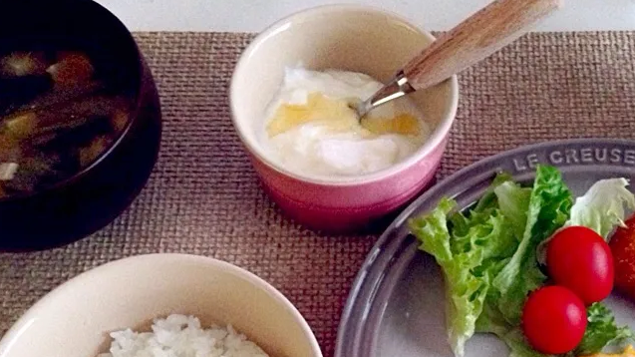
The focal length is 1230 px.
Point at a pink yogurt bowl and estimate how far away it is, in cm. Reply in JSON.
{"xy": [349, 53], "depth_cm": 49.6}
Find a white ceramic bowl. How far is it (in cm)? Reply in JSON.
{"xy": [76, 350], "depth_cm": 42.9}
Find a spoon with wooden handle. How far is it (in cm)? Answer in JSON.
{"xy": [473, 38], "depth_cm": 44.8}
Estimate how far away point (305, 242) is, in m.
0.487
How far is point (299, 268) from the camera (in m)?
0.481
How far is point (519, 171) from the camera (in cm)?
48.6
